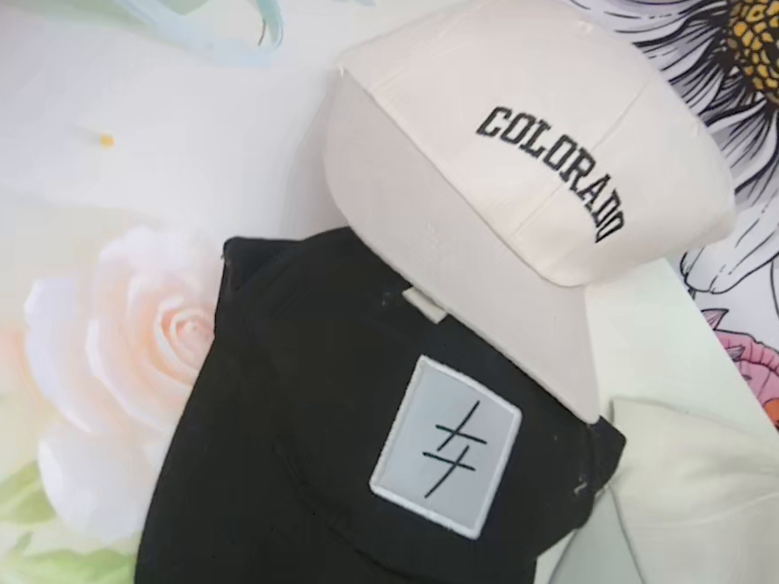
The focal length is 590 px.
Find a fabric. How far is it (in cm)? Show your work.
Location: (557, 168)
Edges: (370, 43), (645, 263)
Apparent size = √((645 - 370)² + (263 - 43)²) = 352 px
Physical size ≈ 17.5 cm
Depth = focal length · physical size / apparent size = 590 · 17.5 / 352 = 29.3 cm
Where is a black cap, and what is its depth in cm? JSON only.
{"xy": [375, 479], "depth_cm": 21.3}
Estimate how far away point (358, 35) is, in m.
0.339
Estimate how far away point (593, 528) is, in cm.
28.8
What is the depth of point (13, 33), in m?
0.246
